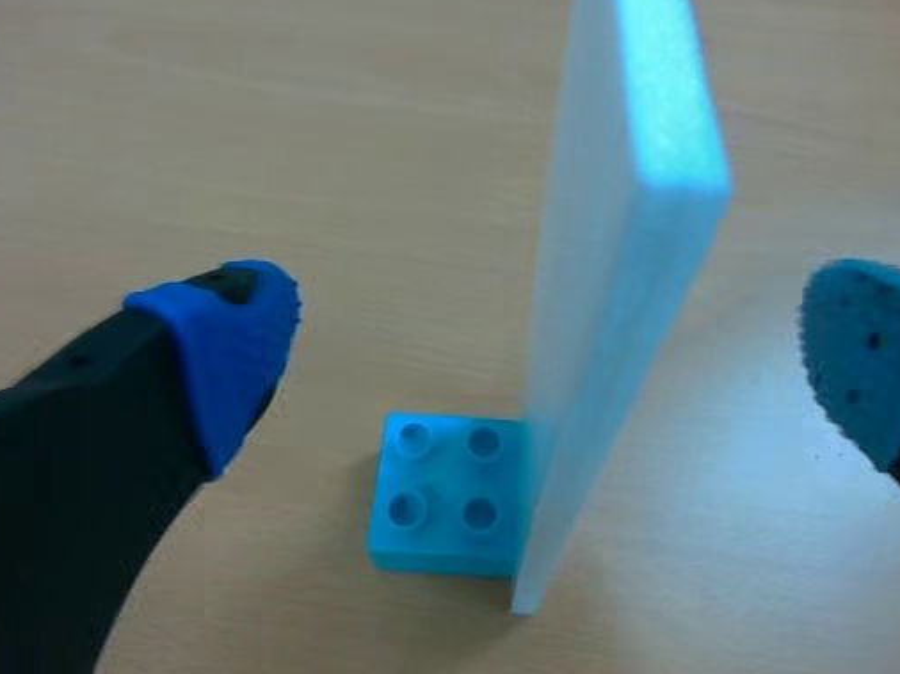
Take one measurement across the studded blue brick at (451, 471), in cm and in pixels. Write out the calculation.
Physical size ≈ 3.4 cm
Endpoints: (444, 573), (455, 417)
Apparent size = √((455 - 444)² + (573 - 417)²) = 156 px
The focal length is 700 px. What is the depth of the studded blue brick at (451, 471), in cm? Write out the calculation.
Depth = focal length × physical size / apparent size = 700 × 3.4 / 156 = 15.3 cm
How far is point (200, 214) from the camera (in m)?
0.214
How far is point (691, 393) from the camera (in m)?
0.188
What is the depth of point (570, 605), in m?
0.158
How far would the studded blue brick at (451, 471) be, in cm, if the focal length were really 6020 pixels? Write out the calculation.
Depth = focal length × physical size / apparent size = 6020 × 3.4 / 156 = 131.2 cm
